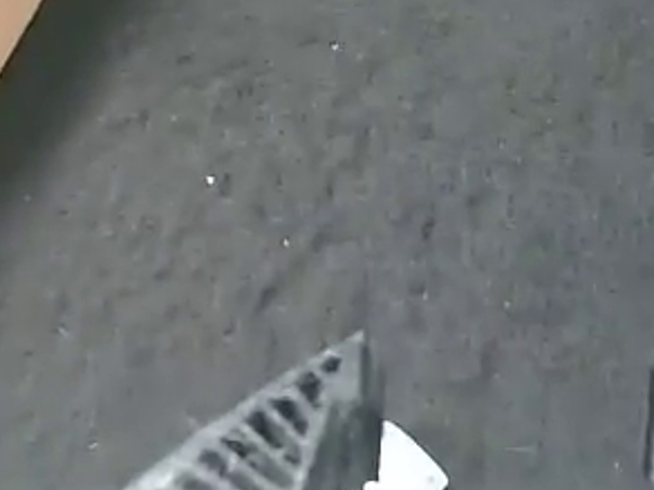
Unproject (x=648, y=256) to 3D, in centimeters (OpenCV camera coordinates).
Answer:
(6.7, 0.2, 20.6)

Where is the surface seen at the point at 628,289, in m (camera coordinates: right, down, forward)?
(0.062, 0.009, 0.205)

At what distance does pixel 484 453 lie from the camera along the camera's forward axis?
201 mm

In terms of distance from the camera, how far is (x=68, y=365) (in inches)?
9.00

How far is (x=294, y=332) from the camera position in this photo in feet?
0.72

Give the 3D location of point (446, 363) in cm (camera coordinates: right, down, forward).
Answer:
(2.5, 2.5, 20.9)

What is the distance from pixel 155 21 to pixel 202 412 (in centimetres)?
10.1

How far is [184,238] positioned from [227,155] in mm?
22

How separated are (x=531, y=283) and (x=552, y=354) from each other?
16 millimetres

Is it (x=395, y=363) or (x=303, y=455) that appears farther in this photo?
(x=395, y=363)

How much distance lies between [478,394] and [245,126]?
0.277ft

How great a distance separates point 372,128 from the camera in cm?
23.2

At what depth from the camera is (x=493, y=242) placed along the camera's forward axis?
0.707 feet

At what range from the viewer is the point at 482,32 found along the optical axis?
0.768 feet

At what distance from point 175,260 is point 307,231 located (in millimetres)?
30

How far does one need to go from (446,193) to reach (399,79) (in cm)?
3.2

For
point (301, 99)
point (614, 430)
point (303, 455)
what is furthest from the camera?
point (301, 99)

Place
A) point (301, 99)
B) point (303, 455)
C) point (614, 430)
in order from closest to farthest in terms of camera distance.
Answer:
point (303, 455) < point (614, 430) < point (301, 99)

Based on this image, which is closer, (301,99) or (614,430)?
(614,430)

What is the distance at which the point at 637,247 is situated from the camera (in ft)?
0.68

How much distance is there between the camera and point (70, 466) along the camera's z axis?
0.722 feet

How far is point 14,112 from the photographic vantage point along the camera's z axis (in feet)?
0.84
